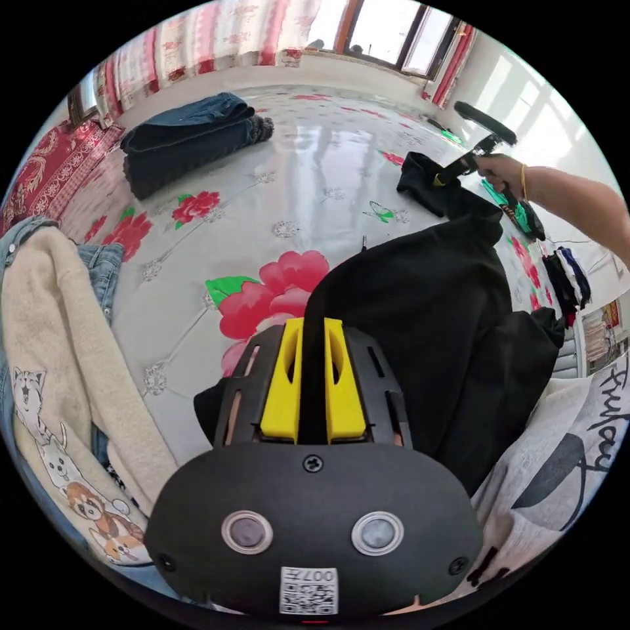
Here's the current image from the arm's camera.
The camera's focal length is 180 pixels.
Out of the spot at pixel <186, 183> and the spot at pixel <265, 260>, closest to the camera is the spot at pixel <265, 260>.
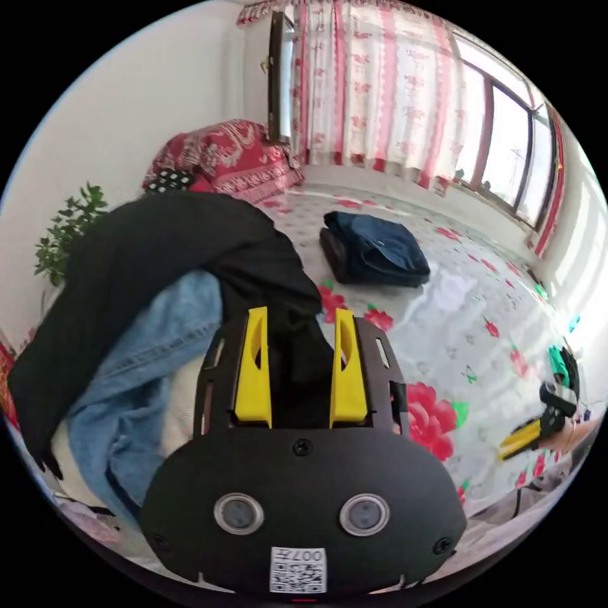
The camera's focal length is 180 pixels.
Out of the spot at pixel <353, 247> and the spot at pixel <441, 214>, closest to the camera is the spot at pixel <353, 247>.
